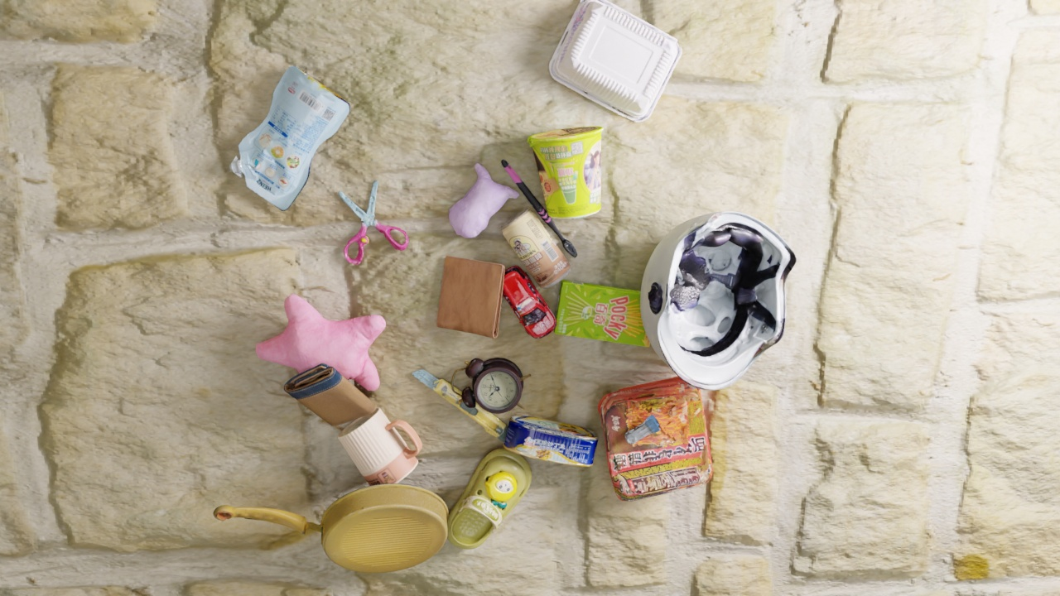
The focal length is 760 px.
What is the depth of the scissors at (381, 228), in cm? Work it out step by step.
Edges: (338, 192), (361, 262)
Physical size parallel to the image plane ≈ 11.4 cm
Size in the image = √((361 − 338)² + (262 − 192)²) = 74 px
Distance = focal length × physical size / size in the image = 760 × 11.4 / 74 = 117.1 cm
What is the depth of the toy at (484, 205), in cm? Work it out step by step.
Edges: (495, 182), (457, 234)
Physical size parallel to the image plane ≈ 9.8 cm
Size in the image = √((495 − 457)² + (234 − 182)²) = 64 px
Distance = focal length × physical size / size in the image = 760 × 9.8 / 64 = 116.4 cm
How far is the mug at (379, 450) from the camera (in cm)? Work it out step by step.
Edges: (360, 417), (401, 481)
Physical size parallel to the image plane ≈ 11.8 cm
Size in the image = √((401 − 360)² + (481 − 417)²) = 76 px
Distance = focal length × physical size / size in the image = 760 × 11.8 / 76 = 118.0 cm
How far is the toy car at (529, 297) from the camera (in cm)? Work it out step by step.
Edges: (505, 268), (548, 334)
Physical size parallel to the image plane ≈ 12.1 cm
Size in the image = √((548 − 505)² + (334 − 268)²) = 79 px
Distance = focal length × physical size / size in the image = 760 × 12.1 / 79 = 116.4 cm
